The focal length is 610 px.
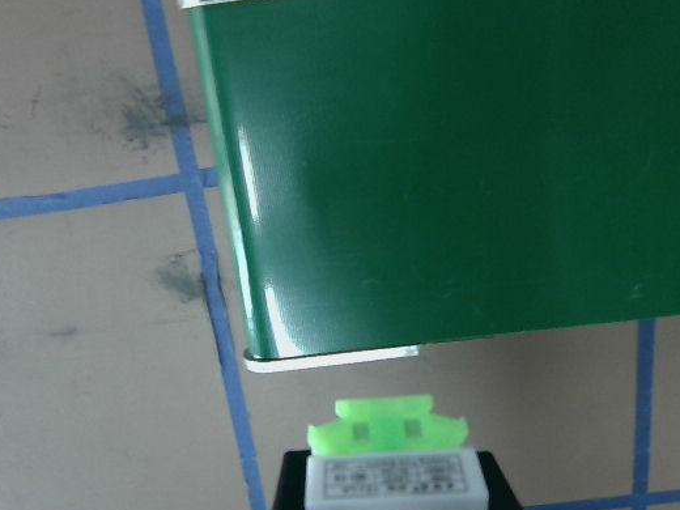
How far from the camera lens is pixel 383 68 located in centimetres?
24.0

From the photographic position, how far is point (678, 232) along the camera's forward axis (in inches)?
10.07

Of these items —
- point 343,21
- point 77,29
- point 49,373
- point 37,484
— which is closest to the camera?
point 343,21

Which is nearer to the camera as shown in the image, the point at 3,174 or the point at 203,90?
the point at 203,90

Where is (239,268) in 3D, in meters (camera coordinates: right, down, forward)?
(-0.044, 0.006, 0.265)

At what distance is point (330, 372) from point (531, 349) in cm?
11.8

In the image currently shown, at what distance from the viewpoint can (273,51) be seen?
0.238m

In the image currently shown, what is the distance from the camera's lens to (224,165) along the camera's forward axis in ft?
0.829

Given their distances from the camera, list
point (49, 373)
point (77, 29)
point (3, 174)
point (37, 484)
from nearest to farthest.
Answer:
1. point (77, 29)
2. point (3, 174)
3. point (49, 373)
4. point (37, 484)

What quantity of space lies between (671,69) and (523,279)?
0.101m

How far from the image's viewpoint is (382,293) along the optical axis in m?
0.265

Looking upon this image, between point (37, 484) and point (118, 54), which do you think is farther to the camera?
point (37, 484)

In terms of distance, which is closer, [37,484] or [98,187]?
[98,187]

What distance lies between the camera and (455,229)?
25.8cm

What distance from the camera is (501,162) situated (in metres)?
0.250

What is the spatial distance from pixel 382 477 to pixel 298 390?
0.788ft

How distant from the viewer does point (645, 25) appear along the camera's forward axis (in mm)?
234

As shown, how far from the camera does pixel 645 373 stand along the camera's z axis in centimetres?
35.4

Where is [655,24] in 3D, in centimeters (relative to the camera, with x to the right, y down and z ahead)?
(12.2, -9.0, 23.4)

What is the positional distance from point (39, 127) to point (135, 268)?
0.288 feet

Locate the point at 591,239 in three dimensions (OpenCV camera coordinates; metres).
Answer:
(0.107, -0.006, 0.257)

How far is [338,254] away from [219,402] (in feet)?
0.501

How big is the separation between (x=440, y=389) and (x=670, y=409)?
14.0 cm
